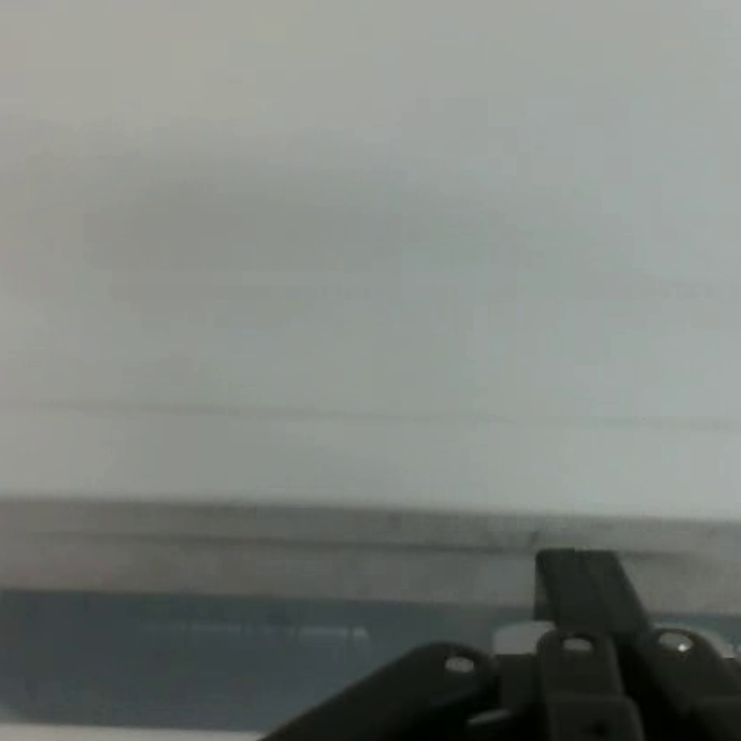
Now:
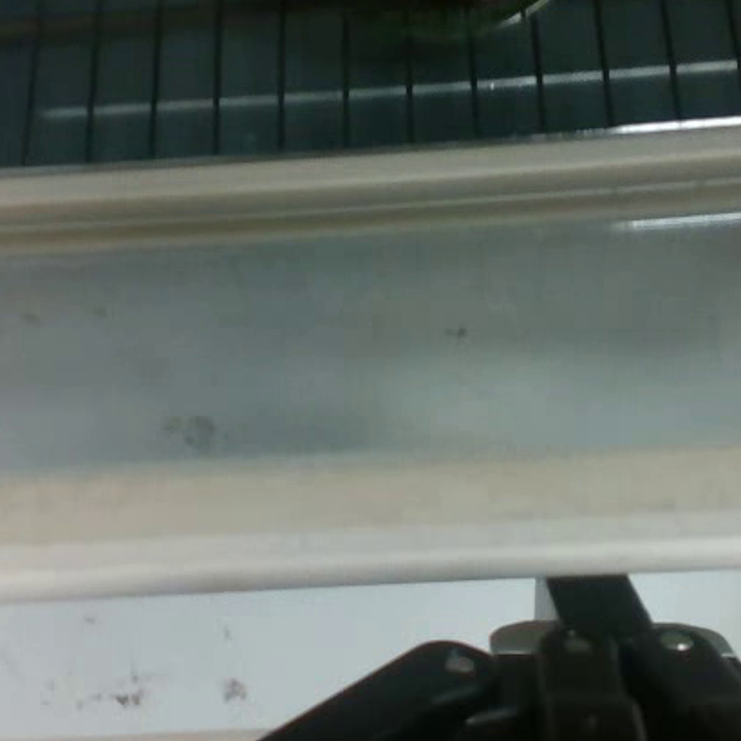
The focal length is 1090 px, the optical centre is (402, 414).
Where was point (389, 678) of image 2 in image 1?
on the gripper
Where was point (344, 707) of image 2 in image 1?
on the gripper
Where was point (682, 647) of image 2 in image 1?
on the gripper
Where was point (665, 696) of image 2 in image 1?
on the gripper
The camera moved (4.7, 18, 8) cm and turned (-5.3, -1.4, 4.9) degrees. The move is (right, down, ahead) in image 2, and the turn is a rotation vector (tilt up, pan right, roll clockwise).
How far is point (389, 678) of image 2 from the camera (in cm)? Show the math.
Same point in image 1: it moves with the camera, so can't triangulate
Depth by eye ≈ 12.9 cm
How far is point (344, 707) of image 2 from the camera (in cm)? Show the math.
Same point in image 1: it moves with the camera, so can't triangulate
Depth by eye ≈ 12.3 cm
